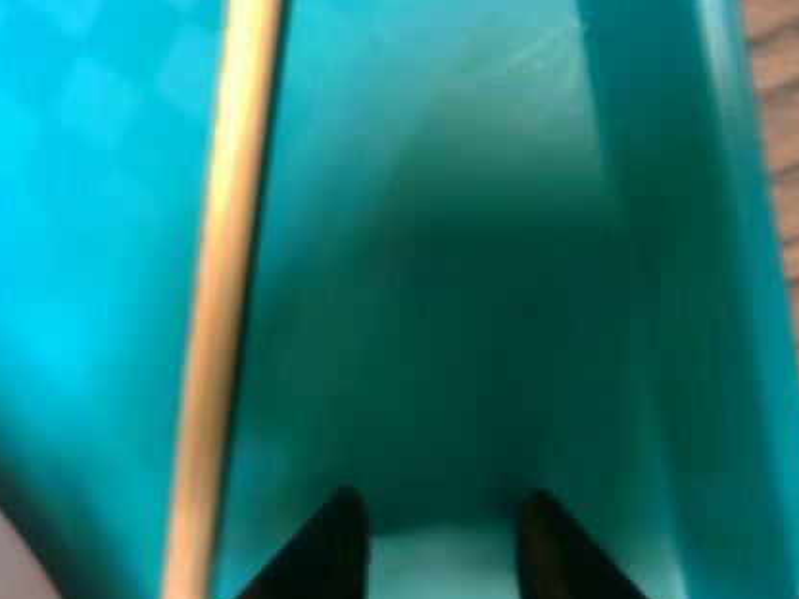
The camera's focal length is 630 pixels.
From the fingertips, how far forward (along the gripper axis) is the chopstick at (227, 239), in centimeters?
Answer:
roughly 1.7 centimeters
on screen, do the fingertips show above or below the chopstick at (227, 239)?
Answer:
below
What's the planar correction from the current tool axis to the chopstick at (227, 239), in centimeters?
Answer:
left 3.2 centimeters, up 3.9 centimeters
